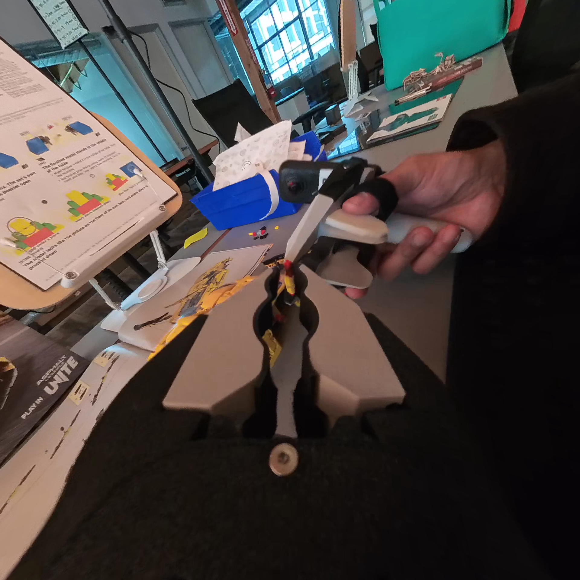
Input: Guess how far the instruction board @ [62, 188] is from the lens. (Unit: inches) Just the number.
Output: 15.8
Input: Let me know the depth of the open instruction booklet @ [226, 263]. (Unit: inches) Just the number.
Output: 19.4
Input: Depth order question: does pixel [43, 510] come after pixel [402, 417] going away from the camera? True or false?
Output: True
